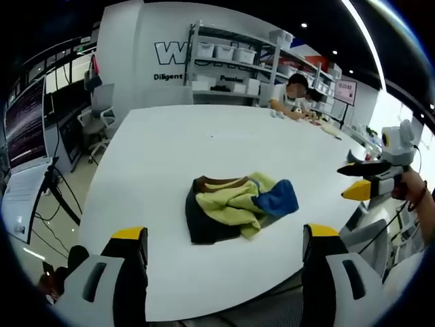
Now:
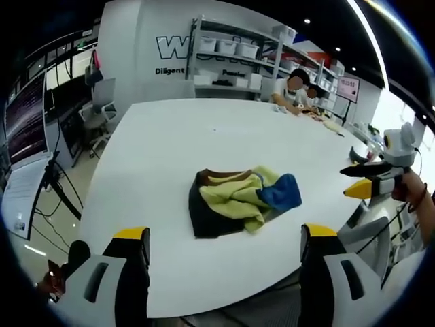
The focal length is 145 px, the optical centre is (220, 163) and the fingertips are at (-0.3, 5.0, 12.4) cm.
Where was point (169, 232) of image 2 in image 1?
[166, 238]
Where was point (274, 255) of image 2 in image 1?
[270, 259]
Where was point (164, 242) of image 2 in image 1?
[161, 247]
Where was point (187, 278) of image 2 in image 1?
[185, 282]
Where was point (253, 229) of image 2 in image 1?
[249, 235]
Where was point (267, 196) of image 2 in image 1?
[263, 202]
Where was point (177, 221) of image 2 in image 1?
[174, 228]
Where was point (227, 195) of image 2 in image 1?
[223, 201]
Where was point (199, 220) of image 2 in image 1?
[196, 226]
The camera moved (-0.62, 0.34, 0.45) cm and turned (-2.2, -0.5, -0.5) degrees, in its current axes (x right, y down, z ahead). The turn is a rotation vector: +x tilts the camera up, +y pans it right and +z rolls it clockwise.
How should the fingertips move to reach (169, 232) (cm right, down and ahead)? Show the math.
Same point in image 1: (166, 238)
Lens distortion: too large to triangulate
Depth by eye ~ 25.8 cm
Right of the camera ~ -10.5 cm
Down from the camera ~ 14.1 cm
Offset = (right, down, depth) - fingertips = (-10.5, 14.1, 25.8) - (-0.3, 5.0, 12.4) = (-10.2, 9.1, 13.4) cm
Is that point where the fingertips would close? no
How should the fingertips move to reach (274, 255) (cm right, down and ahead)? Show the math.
Same point in image 1: (270, 259)
Lens distortion: too large to triangulate
Depth by eye ~ 24.1 cm
Right of the camera ~ 11.1 cm
Down from the camera ~ 19.0 cm
Offset = (right, down, depth) - fingertips = (11.1, 19.0, 24.1) - (-0.3, 5.0, 12.4) = (11.4, 14.0, 11.7) cm
Is that point where the fingertips would close? no
